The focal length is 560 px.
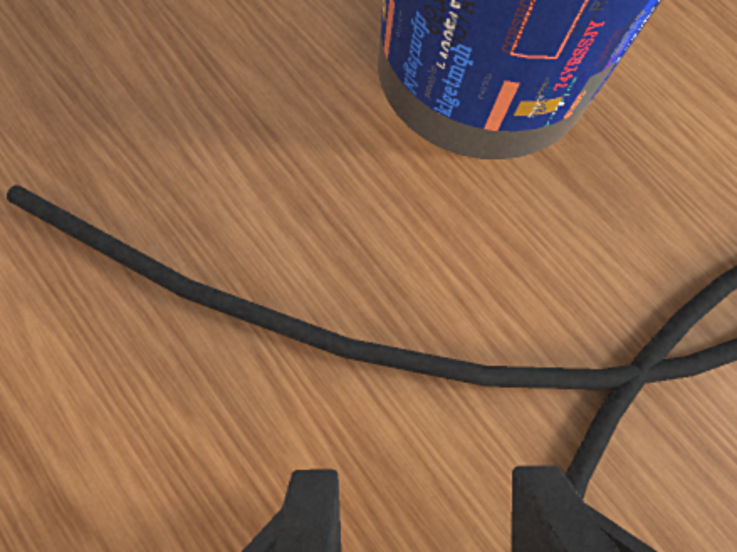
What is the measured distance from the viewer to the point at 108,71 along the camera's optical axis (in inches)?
6.94

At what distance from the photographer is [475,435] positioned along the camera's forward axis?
0.475 ft

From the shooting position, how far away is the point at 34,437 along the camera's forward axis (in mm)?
138

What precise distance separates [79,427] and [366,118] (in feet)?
0.394

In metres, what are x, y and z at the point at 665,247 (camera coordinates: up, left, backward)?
(0.008, -0.087, -0.166)

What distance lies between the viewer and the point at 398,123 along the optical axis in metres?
0.176

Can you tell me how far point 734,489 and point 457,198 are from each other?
105 millimetres

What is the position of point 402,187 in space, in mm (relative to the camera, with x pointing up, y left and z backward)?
(27, -10, -168)

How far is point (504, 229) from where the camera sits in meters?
0.165

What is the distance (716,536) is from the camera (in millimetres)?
140

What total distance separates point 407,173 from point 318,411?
2.97 inches

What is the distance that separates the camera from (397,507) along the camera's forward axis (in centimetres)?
13.8

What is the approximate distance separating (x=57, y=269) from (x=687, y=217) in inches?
7.23

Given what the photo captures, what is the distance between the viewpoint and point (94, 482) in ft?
0.444

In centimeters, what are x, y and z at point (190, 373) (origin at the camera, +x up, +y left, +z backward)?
(-2.6, 4.7, -14.6)

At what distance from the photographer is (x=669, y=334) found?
0.497 ft

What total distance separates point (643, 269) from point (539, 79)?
0.064m

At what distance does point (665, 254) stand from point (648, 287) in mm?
12
